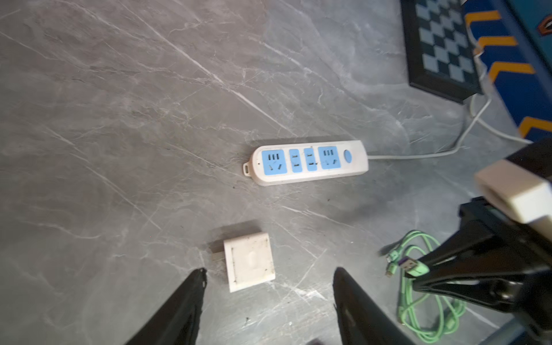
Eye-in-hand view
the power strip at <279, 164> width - 53 mm.
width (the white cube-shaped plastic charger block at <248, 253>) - 54 mm.
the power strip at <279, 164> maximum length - 201 mm.
